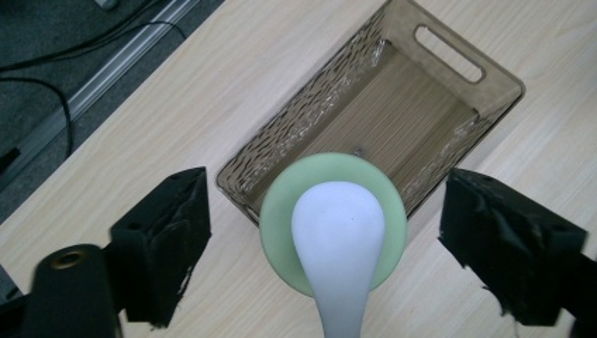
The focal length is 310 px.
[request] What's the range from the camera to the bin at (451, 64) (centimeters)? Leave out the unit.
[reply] 35.5
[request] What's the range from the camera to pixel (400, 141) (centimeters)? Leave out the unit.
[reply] 35.0
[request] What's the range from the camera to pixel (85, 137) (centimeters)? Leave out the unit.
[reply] 106.3
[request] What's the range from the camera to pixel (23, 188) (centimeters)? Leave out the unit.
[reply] 105.5
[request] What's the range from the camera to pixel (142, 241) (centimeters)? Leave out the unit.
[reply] 6.4
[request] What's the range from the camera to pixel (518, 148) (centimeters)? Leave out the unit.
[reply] 33.8
